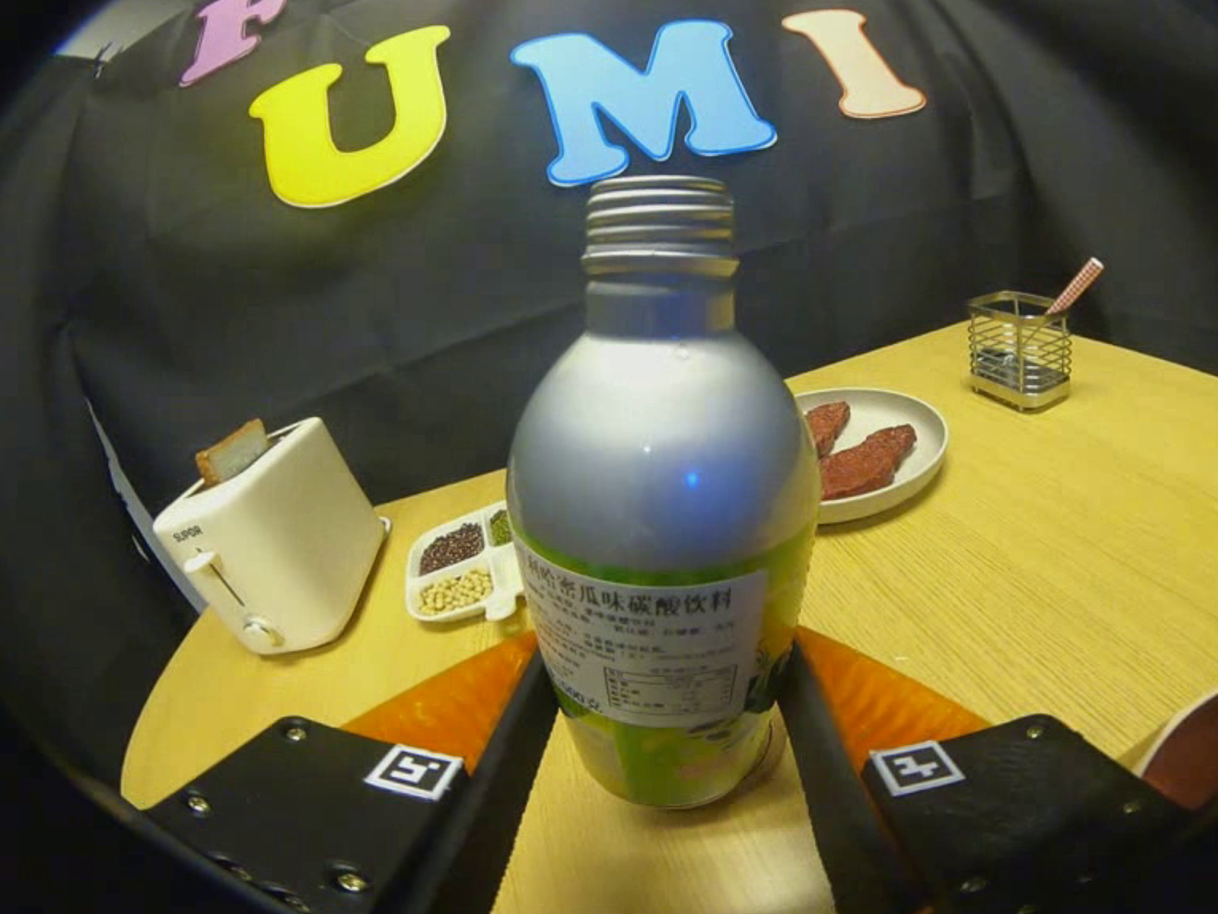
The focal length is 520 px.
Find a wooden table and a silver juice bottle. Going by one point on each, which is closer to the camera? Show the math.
Wooden table: at (1100, 537), depth ≈ 25.0 cm
Silver juice bottle: at (663, 473), depth ≈ 7.9 cm
Compare the depths: 7.9 < 25.0
Answer: silver juice bottle
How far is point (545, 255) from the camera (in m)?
0.62
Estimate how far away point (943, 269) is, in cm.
76.6
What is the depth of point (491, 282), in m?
0.61
